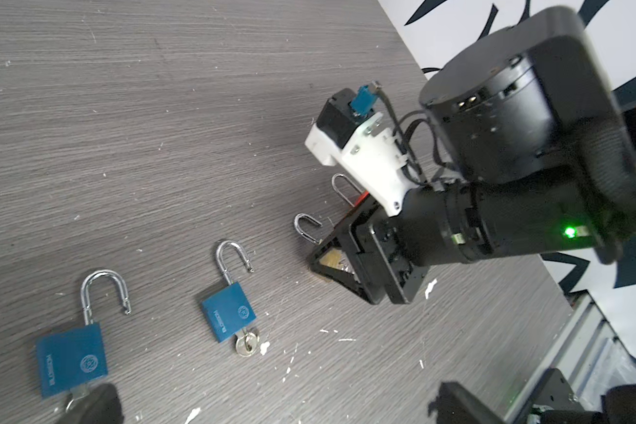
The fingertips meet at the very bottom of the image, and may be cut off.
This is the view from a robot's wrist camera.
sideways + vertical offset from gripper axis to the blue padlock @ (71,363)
13.2 cm left, 8.8 cm down.

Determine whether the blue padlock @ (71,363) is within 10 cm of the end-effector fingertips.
Nope.

